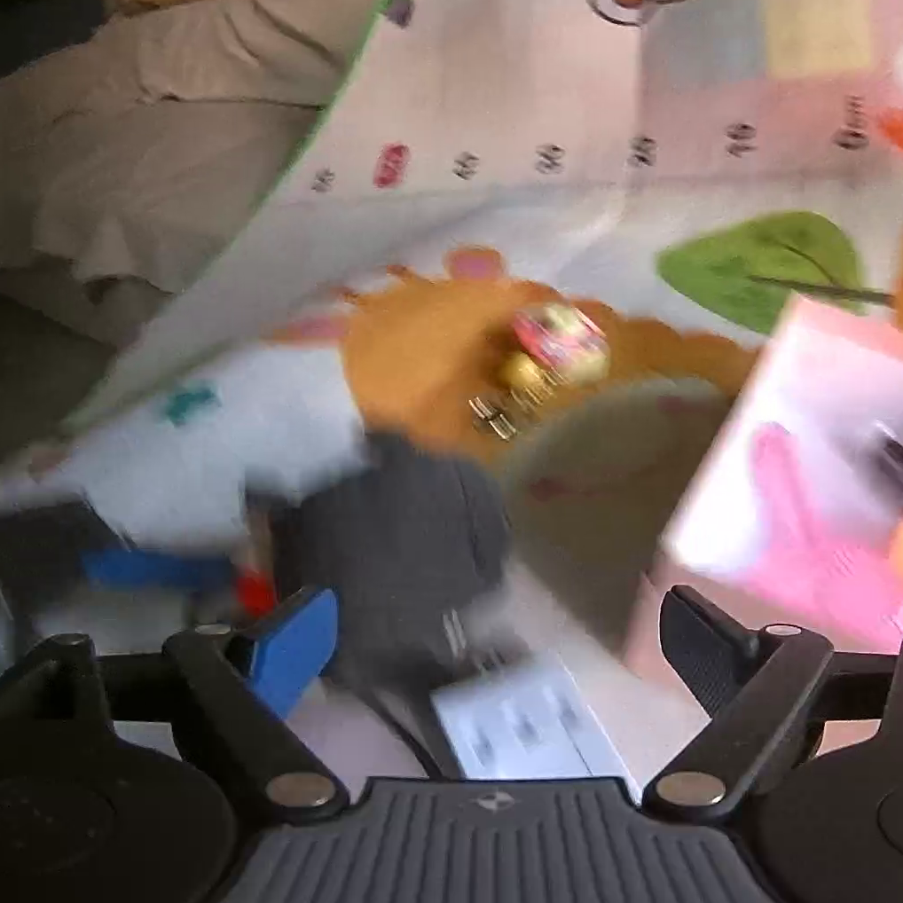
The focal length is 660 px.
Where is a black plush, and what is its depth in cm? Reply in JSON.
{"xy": [409, 537], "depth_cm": 21.2}
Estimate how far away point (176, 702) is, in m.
0.08
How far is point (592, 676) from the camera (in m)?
0.23
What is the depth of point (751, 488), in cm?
29.7
